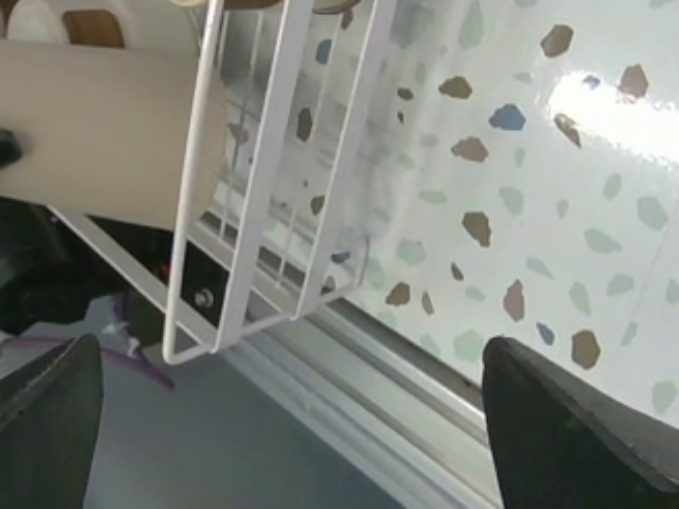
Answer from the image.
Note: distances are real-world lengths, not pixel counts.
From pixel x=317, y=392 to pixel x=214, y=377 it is 110 mm.
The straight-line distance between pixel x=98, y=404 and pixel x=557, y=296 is 281 mm.
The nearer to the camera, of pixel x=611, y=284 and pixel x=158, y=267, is pixel x=611, y=284.
